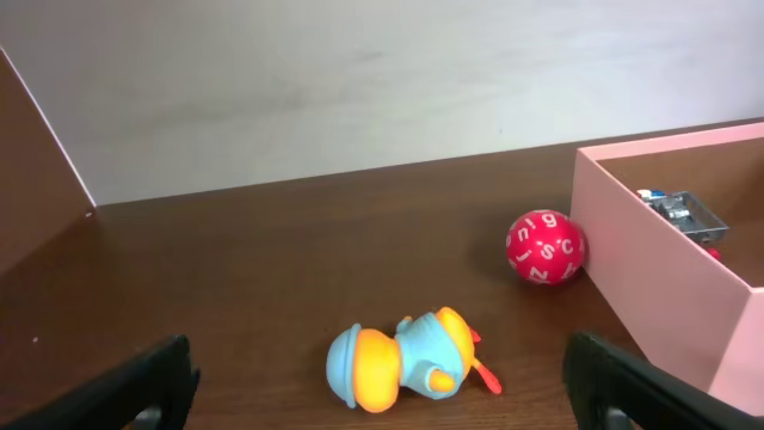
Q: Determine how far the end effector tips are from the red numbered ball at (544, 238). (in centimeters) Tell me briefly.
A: I estimate 26.0 cm.
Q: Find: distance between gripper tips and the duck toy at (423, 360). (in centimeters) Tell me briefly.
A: 16.6 cm, roughly.
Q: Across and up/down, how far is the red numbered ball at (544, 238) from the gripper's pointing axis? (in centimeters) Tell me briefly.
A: You'd move 13.3 cm to the right and 8.4 cm down.
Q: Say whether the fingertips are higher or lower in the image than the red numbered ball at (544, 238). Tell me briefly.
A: The fingertips are lower in the image.
